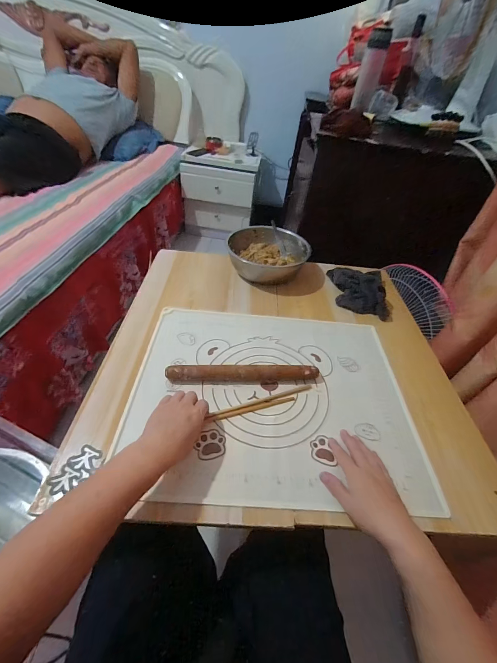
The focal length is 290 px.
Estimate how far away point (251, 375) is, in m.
0.53
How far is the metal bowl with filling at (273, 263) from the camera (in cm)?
82.7
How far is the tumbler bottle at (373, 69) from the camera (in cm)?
102.3
